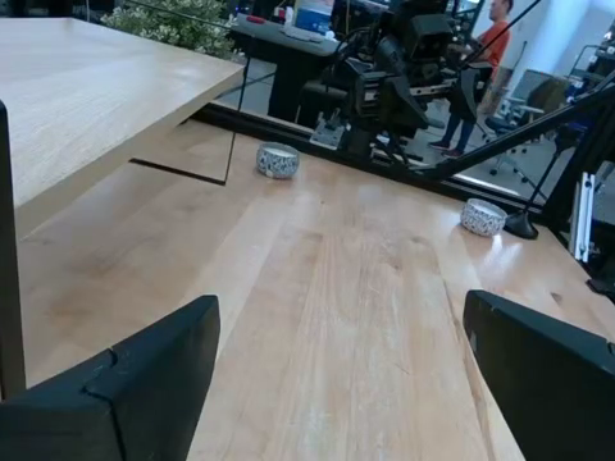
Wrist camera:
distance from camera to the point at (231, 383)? 26.4 cm
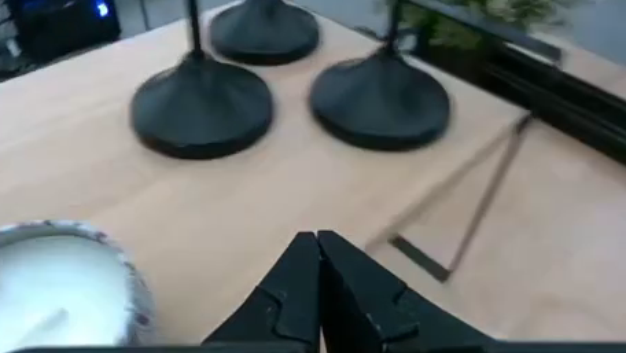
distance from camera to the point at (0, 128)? 19.0 cm
